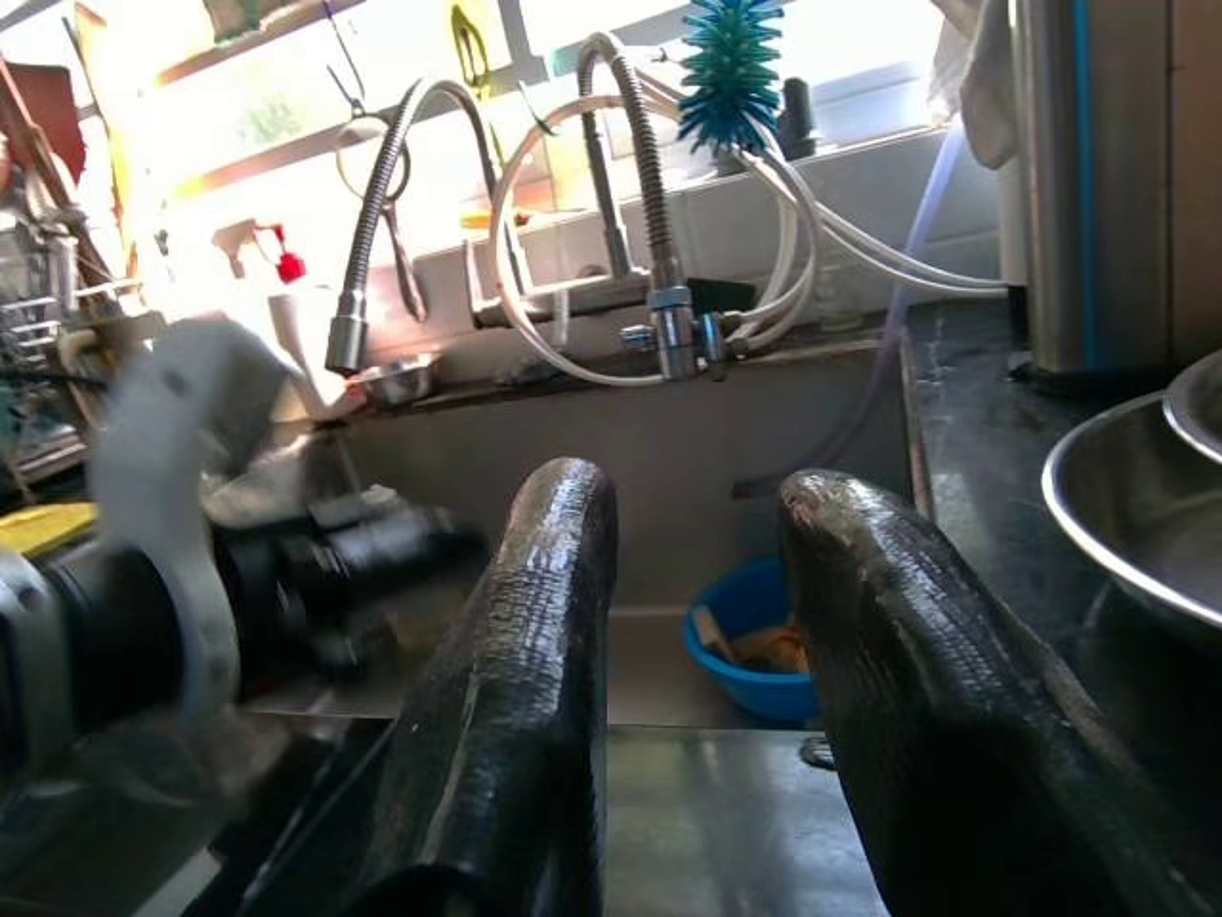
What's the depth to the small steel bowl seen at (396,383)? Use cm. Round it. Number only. 71
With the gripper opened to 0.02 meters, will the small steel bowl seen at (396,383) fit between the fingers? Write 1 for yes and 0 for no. 0
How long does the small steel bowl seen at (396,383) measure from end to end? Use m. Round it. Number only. 0.07
